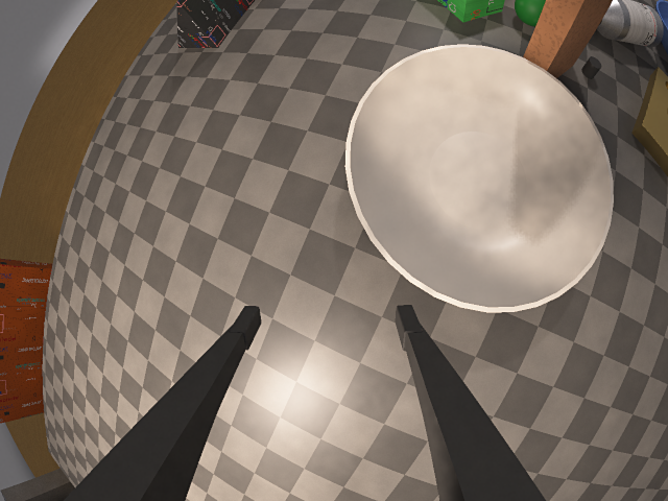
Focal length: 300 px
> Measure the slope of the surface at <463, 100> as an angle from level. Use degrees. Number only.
35
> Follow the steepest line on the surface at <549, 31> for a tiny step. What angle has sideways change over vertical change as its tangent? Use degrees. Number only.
0
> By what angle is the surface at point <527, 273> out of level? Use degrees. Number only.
46
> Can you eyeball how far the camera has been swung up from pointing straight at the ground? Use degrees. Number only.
15
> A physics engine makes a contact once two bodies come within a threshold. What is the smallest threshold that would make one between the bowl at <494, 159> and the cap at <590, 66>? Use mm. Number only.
91
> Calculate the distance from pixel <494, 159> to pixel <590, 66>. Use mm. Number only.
160
